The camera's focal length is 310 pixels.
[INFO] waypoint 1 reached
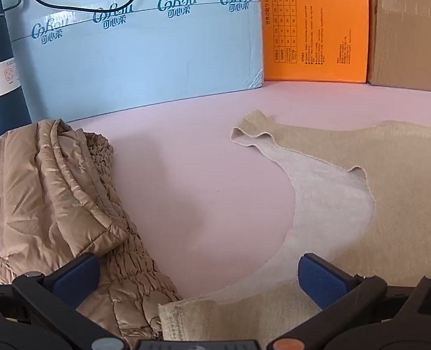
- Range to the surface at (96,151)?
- around 269 millimetres
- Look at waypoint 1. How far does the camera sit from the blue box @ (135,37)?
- around 389 millimetres
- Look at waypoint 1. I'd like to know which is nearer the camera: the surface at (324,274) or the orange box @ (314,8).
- the surface at (324,274)
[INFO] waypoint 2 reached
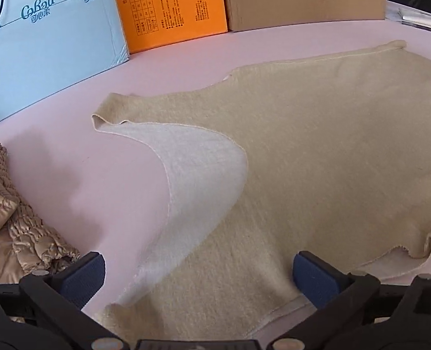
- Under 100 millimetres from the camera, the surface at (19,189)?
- no
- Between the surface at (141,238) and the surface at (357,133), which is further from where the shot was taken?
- the surface at (357,133)
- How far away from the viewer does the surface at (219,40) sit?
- around 536 millimetres
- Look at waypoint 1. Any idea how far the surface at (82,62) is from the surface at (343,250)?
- around 393 millimetres
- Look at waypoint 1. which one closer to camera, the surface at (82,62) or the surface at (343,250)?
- the surface at (343,250)
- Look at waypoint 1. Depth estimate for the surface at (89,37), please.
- around 369 millimetres
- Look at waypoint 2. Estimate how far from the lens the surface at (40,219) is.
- around 198 millimetres
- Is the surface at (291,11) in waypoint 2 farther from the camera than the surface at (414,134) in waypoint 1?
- yes
